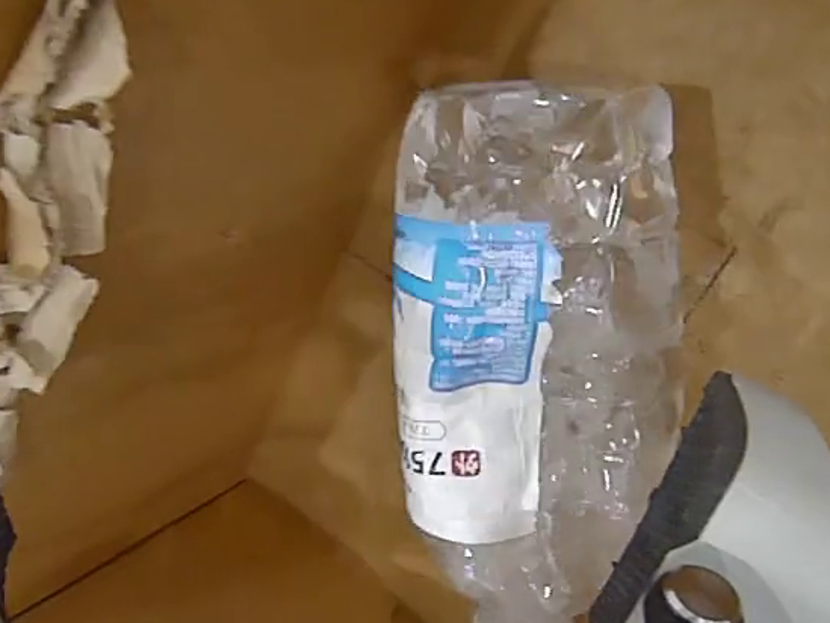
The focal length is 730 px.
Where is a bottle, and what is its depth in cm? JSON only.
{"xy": [538, 294], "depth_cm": 18.2}
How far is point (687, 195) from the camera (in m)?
0.197
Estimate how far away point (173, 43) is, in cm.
14.1
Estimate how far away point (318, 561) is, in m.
0.280
